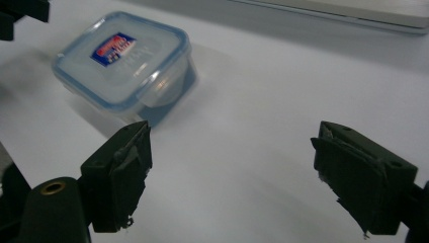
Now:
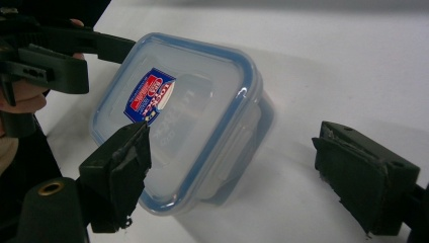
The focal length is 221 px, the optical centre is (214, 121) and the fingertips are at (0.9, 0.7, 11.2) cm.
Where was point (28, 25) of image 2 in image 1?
out of view
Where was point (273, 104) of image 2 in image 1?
[196, 70]
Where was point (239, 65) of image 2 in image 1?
[179, 36]
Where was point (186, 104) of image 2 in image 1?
[142, 53]
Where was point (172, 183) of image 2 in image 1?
[122, 97]
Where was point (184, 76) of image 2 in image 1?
[142, 39]
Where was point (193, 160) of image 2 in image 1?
[141, 82]
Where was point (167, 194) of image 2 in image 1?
[118, 101]
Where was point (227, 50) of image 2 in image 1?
[173, 28]
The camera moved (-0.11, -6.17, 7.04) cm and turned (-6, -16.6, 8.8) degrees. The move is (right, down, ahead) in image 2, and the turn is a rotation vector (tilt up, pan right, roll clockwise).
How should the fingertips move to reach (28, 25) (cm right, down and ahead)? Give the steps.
In image 1: out of view, so can't triangulate
Depth by eye ≈ 18.3 cm
Right of the camera = (x − centre x) × depth ÷ focal length = (28 − 214) × 18.3 ÷ 221 = -15.4 cm
Down from the camera = (y − centre y) × depth ÷ focal length = (25 − 121) × 18.3 ÷ 221 = -7.9 cm
Offset = (right, down, depth) − fingertips = (-15.4, -7.9, 18.3) − (0.9, 0.7, 11.2) = (-16.3, -8.6, 7.1) cm
Is that point where the fingertips would close? no
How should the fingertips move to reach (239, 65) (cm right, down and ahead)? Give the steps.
In image 1: (179, 36)
Lens distortion: small
Without the rotation = (179, 36) rotated by (6, 16.6, -8.8) degrees = (228, 11)
Disparity in y = 11 − 65 = -54 px
Pixels from centre = 11 − 121 = -110 px
Depth = (focal length × move down − pixels from centre × move ahead) ÷ disparity = (221 × (-6.17) − (-110) × 7.04) ÷ (-54) = (-1363.57 − (-774.4)) ÷ (-54) = -589.17 ÷ (-54) = 10.9 cm
Right of the camera = (x − centre x) × depth ÷ focal length = (239 − 214) × 10.9 ÷ 221 = 1.2 cm
Down from the camera = (y − centre y) × depth ÷ focal length = (65 − 121) × 10.9 ÷ 221 = -2.8 cm
Offset = (right, down, depth) − fingertips = (1.2, -2.8, 10.9) − (0.9, 0.7, 11.2) = (0.3, -3.5, -0.3) cm
Is that point where the fingertips would close? no
